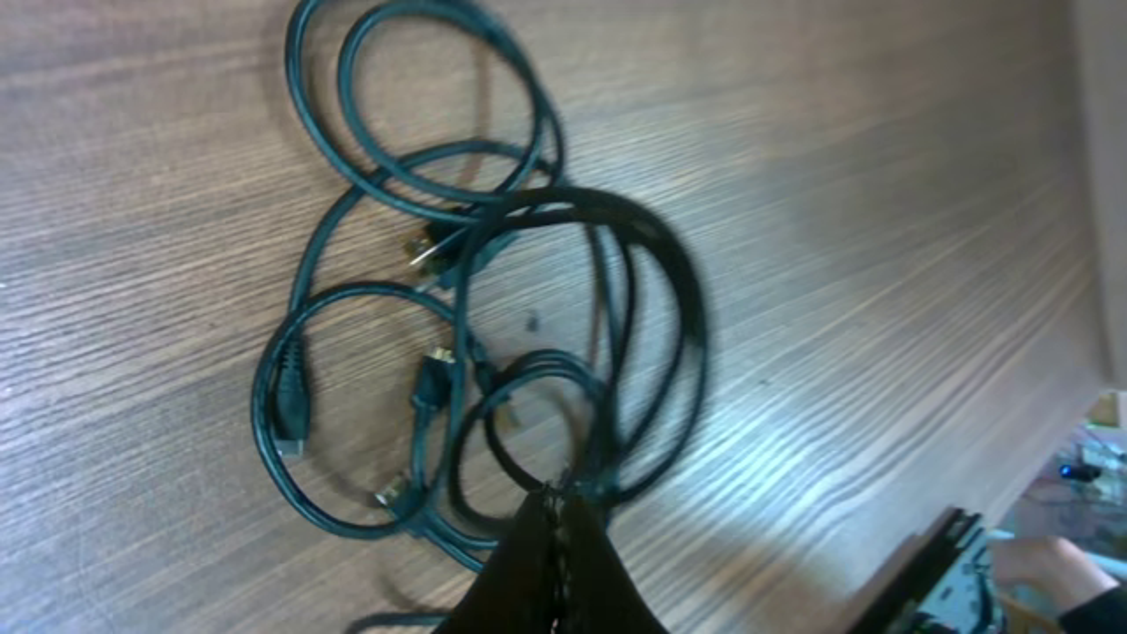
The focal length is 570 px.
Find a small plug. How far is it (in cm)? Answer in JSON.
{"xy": [291, 386], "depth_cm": 21.8}
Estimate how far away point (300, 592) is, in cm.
22.5
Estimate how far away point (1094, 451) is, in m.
2.020
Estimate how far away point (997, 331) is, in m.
0.532
